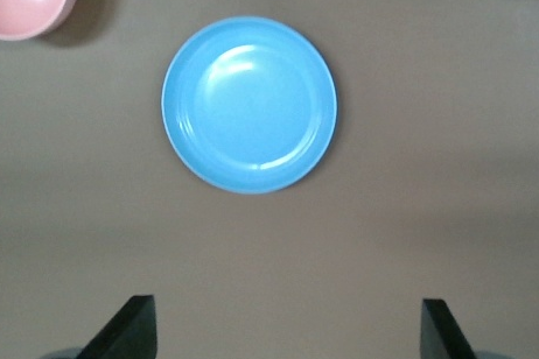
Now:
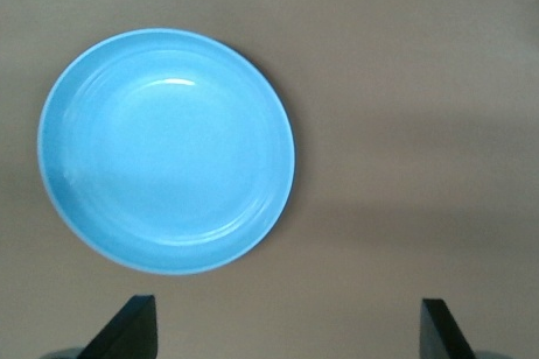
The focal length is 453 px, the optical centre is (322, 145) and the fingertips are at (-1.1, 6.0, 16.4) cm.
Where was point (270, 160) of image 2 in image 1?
[319, 103]
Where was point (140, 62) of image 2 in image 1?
[223, 44]
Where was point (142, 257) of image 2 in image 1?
[232, 182]
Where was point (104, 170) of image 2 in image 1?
[204, 124]
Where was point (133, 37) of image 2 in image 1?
[217, 28]
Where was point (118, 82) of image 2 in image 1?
[209, 60]
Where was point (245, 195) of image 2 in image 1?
[303, 132]
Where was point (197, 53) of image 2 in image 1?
[261, 32]
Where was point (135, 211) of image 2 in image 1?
[226, 152]
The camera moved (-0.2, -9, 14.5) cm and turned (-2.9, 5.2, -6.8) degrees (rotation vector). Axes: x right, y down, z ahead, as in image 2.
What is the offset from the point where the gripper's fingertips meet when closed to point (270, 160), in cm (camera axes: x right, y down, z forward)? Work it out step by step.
Match in image 1: (319, 103)
Lens distortion: small
With the camera's turn undone = (319, 103) rotated by (2.9, -5.2, 6.8) degrees = (284, 77)
Shift in y = 77 - 160 = -83 px
Pixels from centre = 77 - 145 = -68 px
Depth = (focal length * move down - pixels from centre * move ahead) / shift = (453 * (-9) - (-68) * 14.5) / (-83) = (-4077 - (-986)) / (-83) = -3091 / (-83) = 37.2 cm
Right of the camera = (x - centre x) * depth / focal length = (270 - 322) * 37.2 / 453 = -4.3 cm
Down from the camera = (y - centre y) * depth / focal length = (160 - 145) * 37.2 / 453 = 1.2 cm
From the fingertips = (right, down, depth) - fingertips = (-4.3, 1.2, 37.2) - (-1.1, 6.0, 16.4) = (-3.2, -4.8, 20.8) cm
If I closed now, would that point be between the fingertips? no
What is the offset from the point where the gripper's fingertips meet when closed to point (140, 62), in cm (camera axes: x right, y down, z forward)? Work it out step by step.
Match in image 1: (223, 44)
Lens distortion: small
With the camera's turn undone = (223, 44) rotated by (2.9, -5.2, 6.8) degrees = (192, 3)
Shift in y = 3 - 62 = -59 px
Pixels from centre = 3 - 145 = -142 px
Depth = (focal length * move down - pixels from centre * move ahead) / shift = (453 * (-9) - (-142) * 14.5) / (-59) = (-4077 - (-2059)) / (-59) = -2018 / (-59) = 34.2 cm
Right of the camera = (x - centre x) * depth / focal length = (140 - 322) * 34.2 / 453 = -13.7 cm
Down from the camera = (y - centre y) * depth / focal length = (62 - 145) * 34.2 / 453 = -6.3 cm
From the fingertips = (right, down, depth) - fingertips = (-13.7, -6.3, 34.2) - (-1.1, 6.0, 16.4) = (-12.6, -12.3, 17.8) cm
If I closed now, would that point be between the fingertips? no
